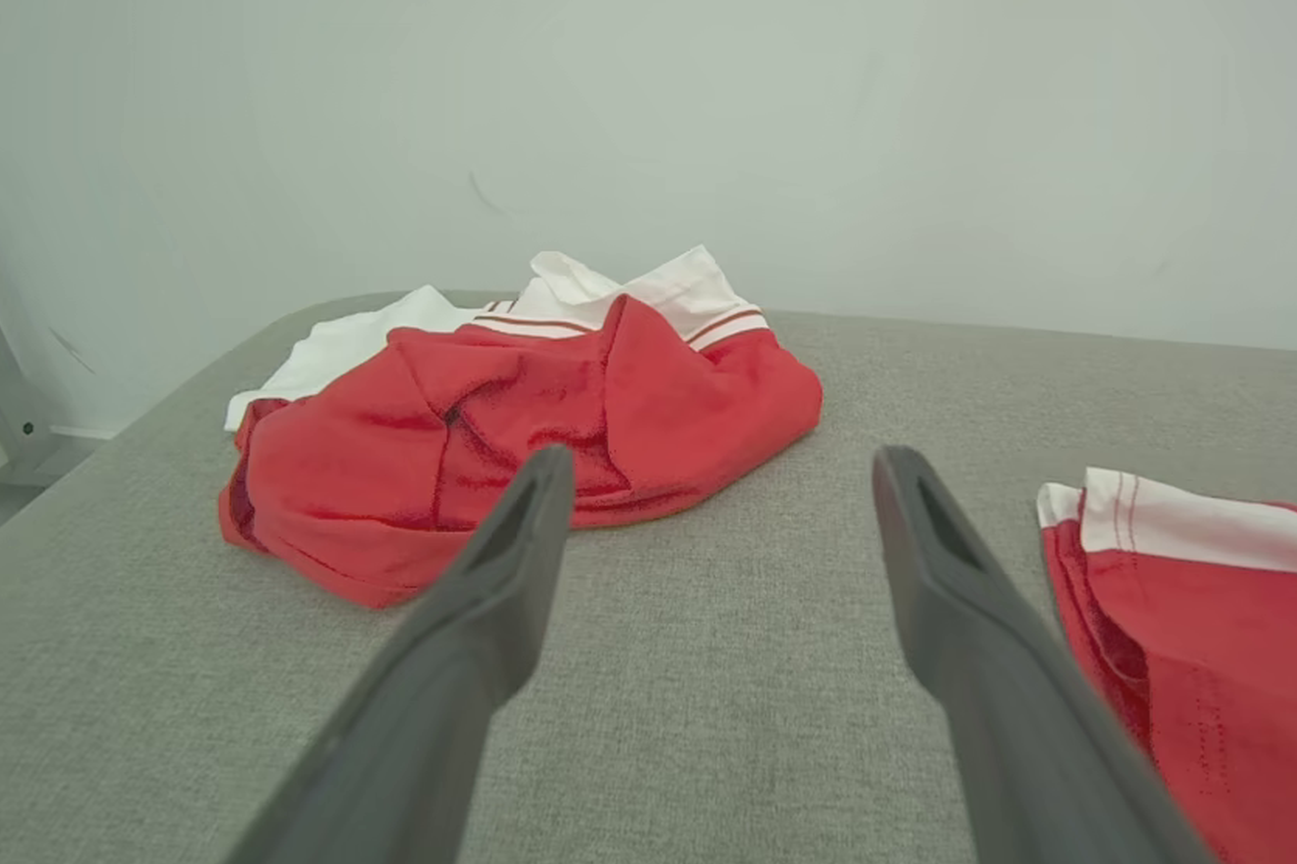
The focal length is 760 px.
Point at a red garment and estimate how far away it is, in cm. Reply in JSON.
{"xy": [380, 461], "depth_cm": 24.8}
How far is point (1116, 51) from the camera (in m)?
0.525
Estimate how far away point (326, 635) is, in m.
0.234
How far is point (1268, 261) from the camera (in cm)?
58.6
